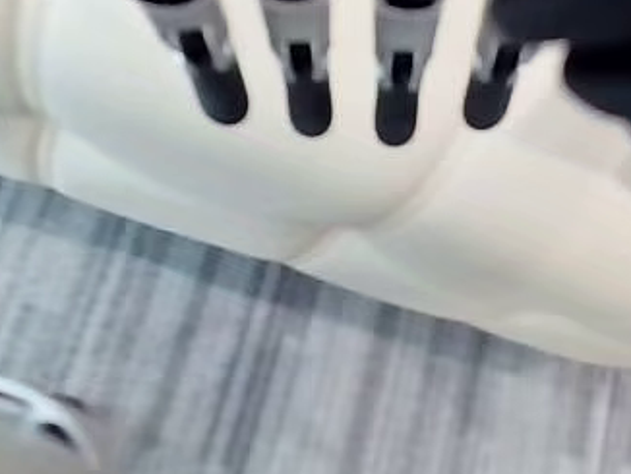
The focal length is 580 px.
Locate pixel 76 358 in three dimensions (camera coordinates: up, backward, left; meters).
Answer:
(-0.116, -0.591, 0.225)

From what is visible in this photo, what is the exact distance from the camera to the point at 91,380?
1.943 feet

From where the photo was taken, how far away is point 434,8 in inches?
5.99

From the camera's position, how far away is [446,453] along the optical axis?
0.725 m

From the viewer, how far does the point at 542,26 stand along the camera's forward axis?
0.243 feet

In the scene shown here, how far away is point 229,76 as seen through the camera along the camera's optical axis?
16.7cm

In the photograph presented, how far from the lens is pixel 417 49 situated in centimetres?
16.9

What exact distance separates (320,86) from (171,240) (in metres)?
0.475

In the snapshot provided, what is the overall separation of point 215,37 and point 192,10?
0.014 meters

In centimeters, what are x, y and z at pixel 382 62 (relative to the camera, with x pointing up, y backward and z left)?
(5.4, -17.9, -2.1)

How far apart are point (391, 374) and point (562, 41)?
669 mm

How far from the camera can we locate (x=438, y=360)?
73.5 cm

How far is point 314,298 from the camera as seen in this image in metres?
0.685

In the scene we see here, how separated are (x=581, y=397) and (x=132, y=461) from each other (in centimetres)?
58.5

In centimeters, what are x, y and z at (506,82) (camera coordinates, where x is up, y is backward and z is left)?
(5.1, -18.7, -6.3)

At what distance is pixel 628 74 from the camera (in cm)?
7.3

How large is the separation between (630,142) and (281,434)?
1.579 ft
